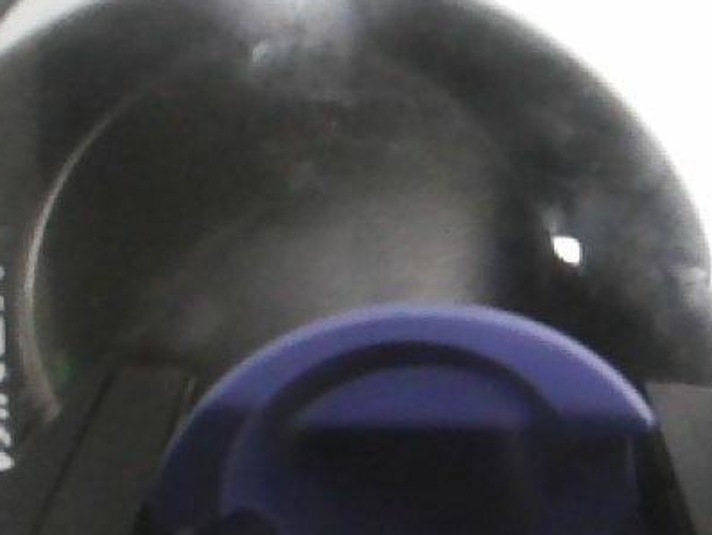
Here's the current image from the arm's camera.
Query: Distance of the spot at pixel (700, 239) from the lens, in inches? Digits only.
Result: 8.6
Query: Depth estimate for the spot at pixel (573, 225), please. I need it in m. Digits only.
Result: 0.219
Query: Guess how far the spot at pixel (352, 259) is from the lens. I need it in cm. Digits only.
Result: 21.4
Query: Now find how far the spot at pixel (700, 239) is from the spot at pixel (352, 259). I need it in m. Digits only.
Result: 0.088
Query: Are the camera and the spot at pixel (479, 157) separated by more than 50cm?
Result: No.
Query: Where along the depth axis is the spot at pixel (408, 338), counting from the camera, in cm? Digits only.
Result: 9.7
